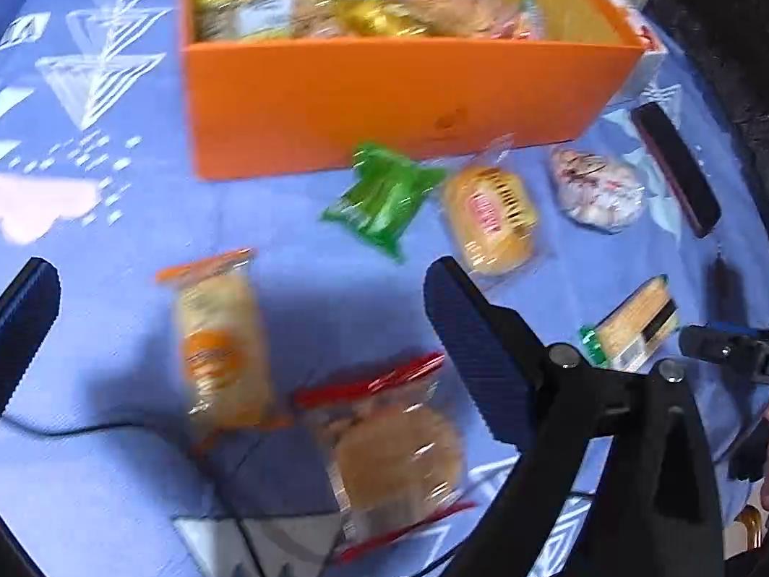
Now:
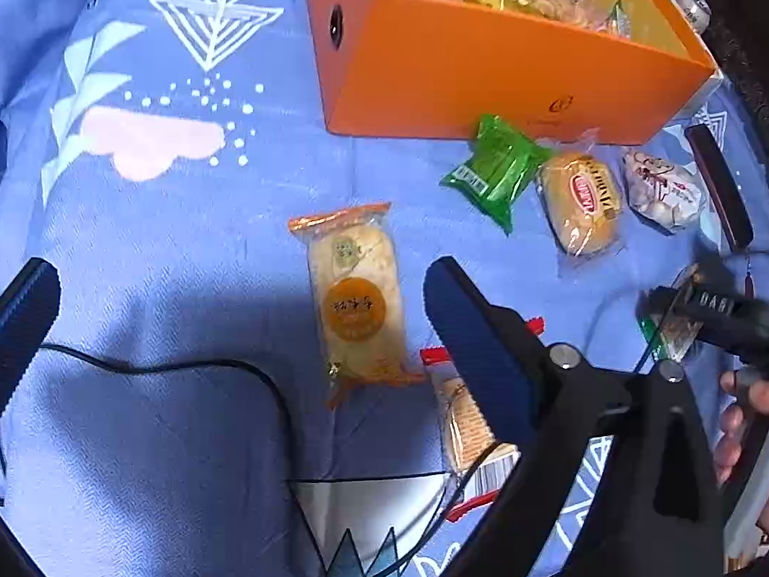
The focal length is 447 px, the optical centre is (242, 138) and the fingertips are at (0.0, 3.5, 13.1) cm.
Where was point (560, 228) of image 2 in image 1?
[463, 251]
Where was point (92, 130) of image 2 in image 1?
out of view
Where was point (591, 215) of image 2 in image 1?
[496, 235]
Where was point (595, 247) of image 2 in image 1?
[509, 267]
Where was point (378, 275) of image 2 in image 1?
[236, 324]
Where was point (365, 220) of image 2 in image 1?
[228, 268]
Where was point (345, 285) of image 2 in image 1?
[198, 337]
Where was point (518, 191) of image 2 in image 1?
[407, 219]
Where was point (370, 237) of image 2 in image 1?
[229, 287]
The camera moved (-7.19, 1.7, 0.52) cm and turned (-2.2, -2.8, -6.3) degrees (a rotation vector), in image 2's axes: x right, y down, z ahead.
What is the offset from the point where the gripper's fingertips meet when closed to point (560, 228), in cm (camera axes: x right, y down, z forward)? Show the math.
Same point in image 1: (463, 251)
Lens distortion: too large to triangulate
Depth by eye ≈ 24.0 cm
Right of the camera ≈ 21.4 cm
Down from the camera ≈ 6.0 cm
From the fingertips = (right, down, depth) − fingertips = (21.4, 6.0, 24.0) − (0.0, 3.5, 13.1) = (21.4, 2.5, 10.9) cm
Between the fingers? no
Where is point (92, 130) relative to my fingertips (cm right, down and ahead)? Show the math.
Same point in image 1: out of view, so can't triangulate
Depth by eye ≈ 27.6 cm
Right of the camera ≈ -9.6 cm
Down from the camera ≈ -0.5 cm
From the fingertips = (right, down, depth) − fingertips = (-9.6, -0.5, 27.6) − (0.0, 3.5, 13.1) = (-9.6, -4.0, 14.5) cm
Between the fingers? no
